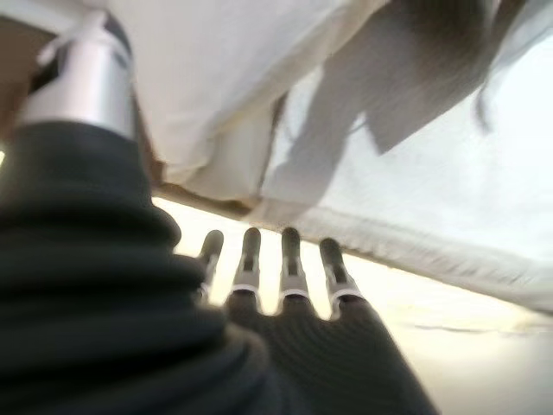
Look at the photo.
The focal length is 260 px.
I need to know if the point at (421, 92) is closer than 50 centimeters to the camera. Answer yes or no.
Yes
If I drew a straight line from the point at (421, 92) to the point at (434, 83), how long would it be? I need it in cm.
1.9
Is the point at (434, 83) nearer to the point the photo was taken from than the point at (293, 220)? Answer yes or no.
Yes
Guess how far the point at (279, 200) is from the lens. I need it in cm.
35.2
